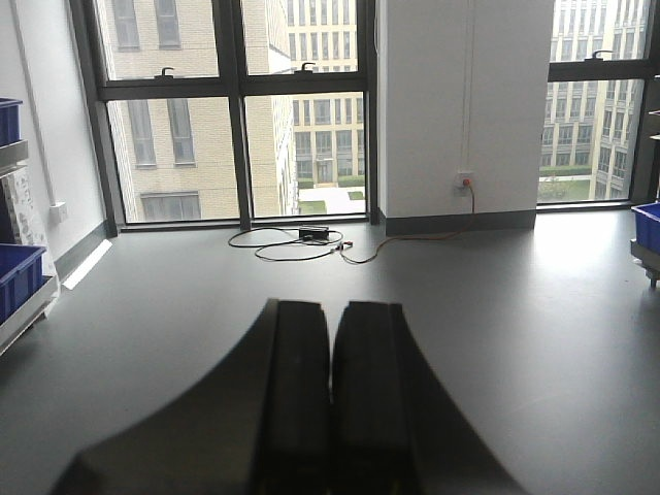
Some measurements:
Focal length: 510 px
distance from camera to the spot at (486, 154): 2.80 m
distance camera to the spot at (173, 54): 2.97 m
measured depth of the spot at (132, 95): 3.01 m
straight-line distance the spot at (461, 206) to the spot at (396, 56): 0.90 m
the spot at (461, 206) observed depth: 2.88 m
